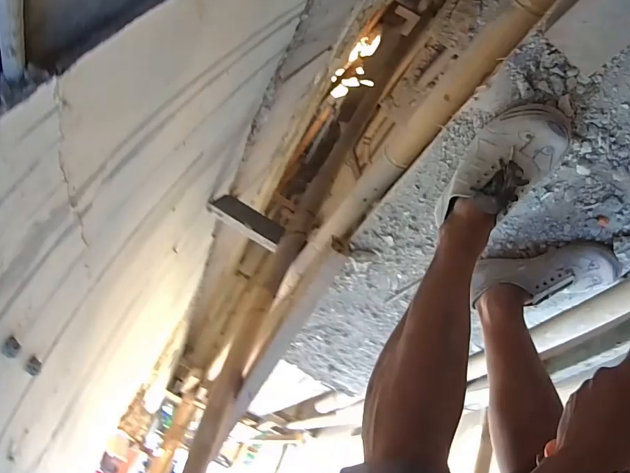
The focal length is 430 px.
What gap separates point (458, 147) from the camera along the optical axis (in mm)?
560

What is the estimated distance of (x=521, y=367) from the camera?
51.0 centimetres

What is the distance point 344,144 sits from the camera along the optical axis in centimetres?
157.8

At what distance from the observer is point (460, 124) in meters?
0.534

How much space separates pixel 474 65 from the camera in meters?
0.544

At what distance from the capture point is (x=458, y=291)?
47.8 centimetres

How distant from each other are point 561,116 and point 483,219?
6.38 inches

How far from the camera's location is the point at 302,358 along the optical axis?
139.8cm

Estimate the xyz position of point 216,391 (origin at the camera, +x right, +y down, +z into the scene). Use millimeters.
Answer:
(-244, 360, 948)

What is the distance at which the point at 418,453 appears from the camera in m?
0.341

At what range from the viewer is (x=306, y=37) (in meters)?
1.207

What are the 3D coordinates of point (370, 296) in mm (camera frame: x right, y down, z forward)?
(119, 131, 926)

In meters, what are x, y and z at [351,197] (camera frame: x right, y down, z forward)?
(0.076, -0.081, 0.905)
